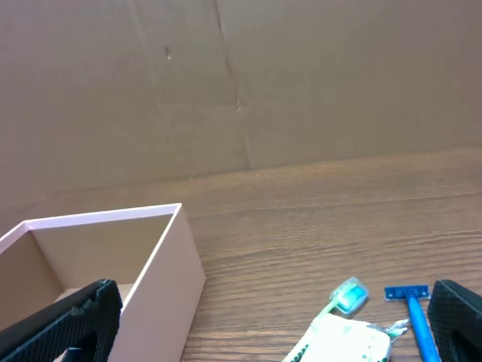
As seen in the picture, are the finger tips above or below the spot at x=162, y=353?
Above.

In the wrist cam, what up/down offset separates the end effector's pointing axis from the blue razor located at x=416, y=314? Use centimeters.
Down 15.2 centimeters.

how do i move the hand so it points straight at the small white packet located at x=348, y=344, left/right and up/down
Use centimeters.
Right 6.1 centimeters, down 15.1 centimeters.

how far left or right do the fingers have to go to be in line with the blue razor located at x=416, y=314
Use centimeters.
Right 12.6 centimeters.

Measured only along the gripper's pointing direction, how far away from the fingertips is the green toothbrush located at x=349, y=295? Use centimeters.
16.6 centimeters.

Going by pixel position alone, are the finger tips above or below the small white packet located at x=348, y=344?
Above.

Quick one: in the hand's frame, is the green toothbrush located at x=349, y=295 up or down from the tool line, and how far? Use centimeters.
Down 15.9 centimeters.

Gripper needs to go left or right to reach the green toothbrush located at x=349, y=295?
Right.

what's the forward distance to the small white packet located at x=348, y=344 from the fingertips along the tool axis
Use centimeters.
10.5 centimeters.

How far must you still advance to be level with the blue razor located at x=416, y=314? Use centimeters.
13.7 centimeters.

